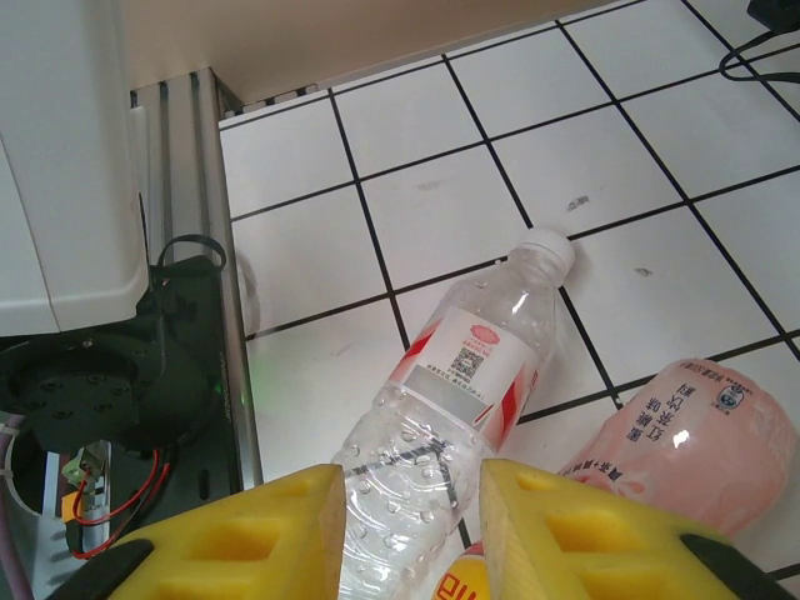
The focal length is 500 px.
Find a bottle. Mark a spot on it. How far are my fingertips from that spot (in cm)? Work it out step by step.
Where the fingertips would meet: at (410, 487), depth ≈ 9.3 cm
Bottle: at (445, 411), depth ≈ 21.4 cm
Ahead = object depth - fingertip depth = 21.4 - 9.3 = 12.1 cm
Right of the fingertips ≈ 1.8 cm
Down from the fingertips ≈ 1.2 cm
Straight-line distance = √(ahead² + right² + down²) = √(12.1² + 1.8² + 1.2²) = 12.3 cm
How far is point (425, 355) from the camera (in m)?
0.23
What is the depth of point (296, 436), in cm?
28.2
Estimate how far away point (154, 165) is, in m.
0.40
